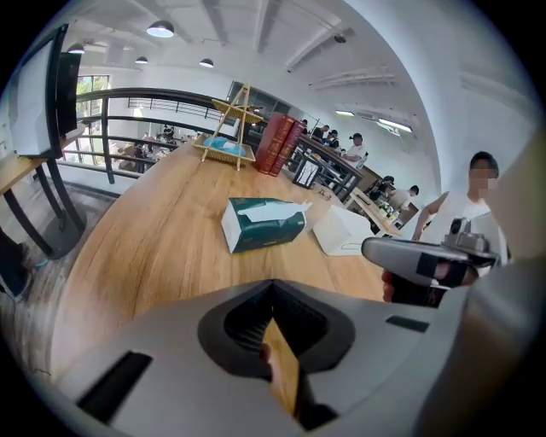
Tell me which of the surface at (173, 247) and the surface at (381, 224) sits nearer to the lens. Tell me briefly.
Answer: The surface at (173, 247).
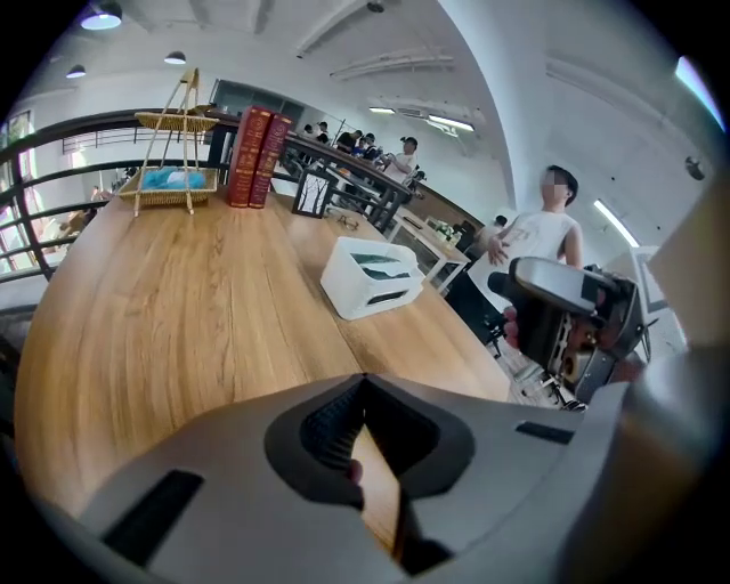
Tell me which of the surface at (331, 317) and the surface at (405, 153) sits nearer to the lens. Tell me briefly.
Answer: The surface at (331, 317).
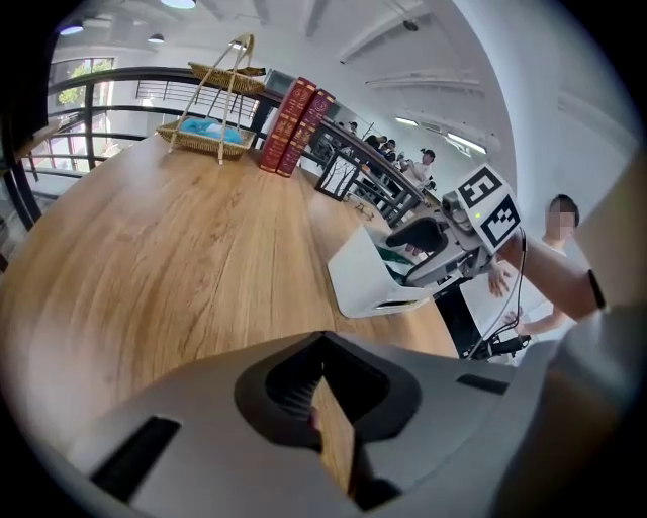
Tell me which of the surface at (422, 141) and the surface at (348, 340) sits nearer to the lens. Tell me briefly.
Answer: The surface at (348, 340).
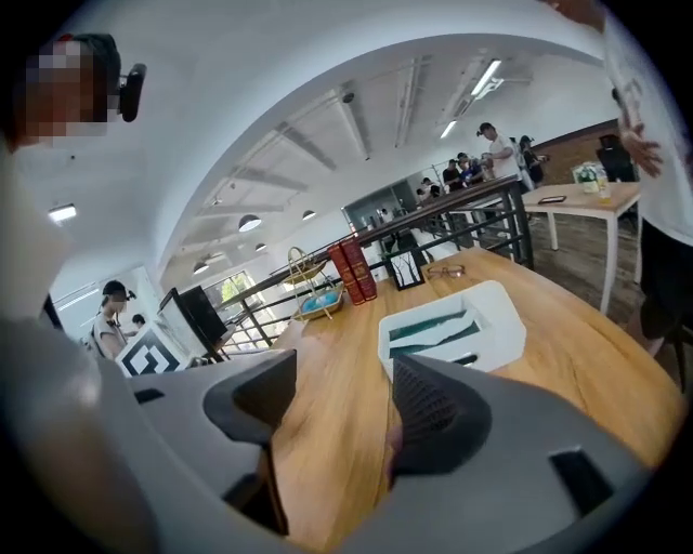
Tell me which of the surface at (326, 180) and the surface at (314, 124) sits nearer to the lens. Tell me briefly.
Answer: The surface at (314, 124).
